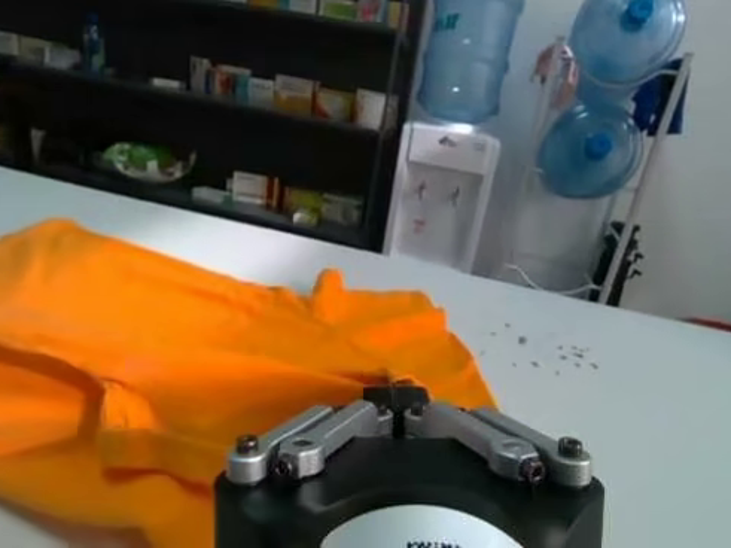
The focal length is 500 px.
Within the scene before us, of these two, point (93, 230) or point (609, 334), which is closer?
point (609, 334)

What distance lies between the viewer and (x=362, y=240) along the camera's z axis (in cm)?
175.9

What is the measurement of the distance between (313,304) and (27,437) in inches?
9.98

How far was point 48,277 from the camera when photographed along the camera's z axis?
0.473m

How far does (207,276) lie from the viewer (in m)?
0.505

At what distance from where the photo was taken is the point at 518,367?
1.475ft

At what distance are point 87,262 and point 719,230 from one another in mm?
1941

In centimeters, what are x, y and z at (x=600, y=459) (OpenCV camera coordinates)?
(16.9, 13.3, 35.0)

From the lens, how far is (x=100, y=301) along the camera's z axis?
44.8 centimetres

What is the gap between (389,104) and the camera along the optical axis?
1572 mm

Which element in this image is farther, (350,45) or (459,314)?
(350,45)

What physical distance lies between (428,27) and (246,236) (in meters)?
1.300

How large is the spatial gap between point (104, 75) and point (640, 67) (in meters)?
1.816

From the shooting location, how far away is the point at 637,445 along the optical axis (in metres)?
0.370

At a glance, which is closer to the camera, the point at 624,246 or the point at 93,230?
the point at 93,230

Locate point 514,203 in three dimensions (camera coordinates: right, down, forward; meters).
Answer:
(0.550, -0.261, 1.820)

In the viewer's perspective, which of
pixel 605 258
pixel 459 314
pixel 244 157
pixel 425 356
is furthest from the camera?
pixel 244 157

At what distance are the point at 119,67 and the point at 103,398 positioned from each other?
6.949 ft

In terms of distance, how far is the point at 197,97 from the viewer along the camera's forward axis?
1724 mm

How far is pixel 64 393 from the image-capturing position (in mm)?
323

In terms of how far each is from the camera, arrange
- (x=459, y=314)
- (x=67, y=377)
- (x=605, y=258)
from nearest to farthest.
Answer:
(x=67, y=377) < (x=459, y=314) < (x=605, y=258)

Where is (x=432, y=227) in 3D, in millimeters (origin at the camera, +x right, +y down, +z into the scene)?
(214, -150, 1580)

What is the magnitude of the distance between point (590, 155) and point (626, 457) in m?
1.123
